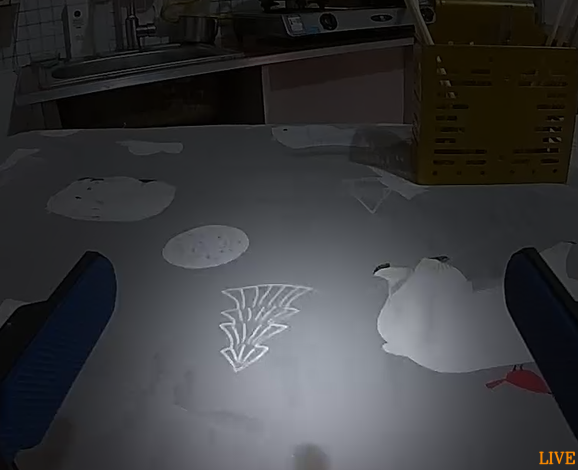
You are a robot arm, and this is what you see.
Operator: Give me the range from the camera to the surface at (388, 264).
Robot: 31.1 centimeters.
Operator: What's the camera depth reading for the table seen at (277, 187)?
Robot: 42.0 centimeters.
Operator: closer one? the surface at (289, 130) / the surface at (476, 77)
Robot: The surface at (476, 77).
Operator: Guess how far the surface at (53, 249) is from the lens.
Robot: 32.7 centimeters.
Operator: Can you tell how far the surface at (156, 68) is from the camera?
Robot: 101.9 centimeters.
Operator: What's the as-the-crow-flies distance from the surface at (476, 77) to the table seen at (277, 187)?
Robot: 19.8 centimeters.
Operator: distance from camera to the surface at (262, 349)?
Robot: 24.6 centimeters.
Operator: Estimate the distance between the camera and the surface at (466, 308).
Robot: 26.2 centimeters.
